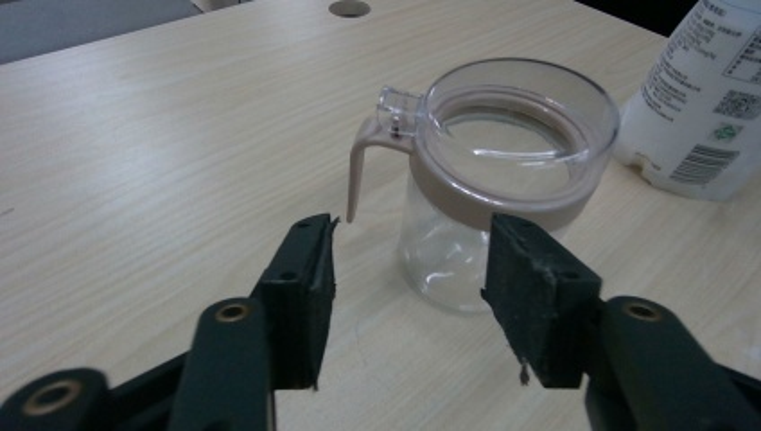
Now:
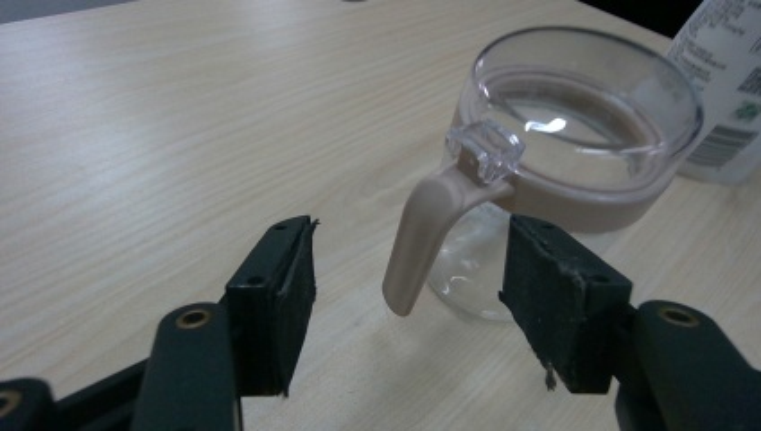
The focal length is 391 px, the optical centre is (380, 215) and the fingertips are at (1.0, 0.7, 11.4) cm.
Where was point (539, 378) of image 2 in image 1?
[514, 372]
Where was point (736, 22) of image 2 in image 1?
[708, 46]
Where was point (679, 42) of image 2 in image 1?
[658, 61]
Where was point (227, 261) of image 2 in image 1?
[244, 266]
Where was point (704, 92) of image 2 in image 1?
[681, 113]
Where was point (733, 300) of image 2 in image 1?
[710, 316]
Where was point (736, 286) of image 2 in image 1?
[714, 303]
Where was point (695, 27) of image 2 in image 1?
[671, 49]
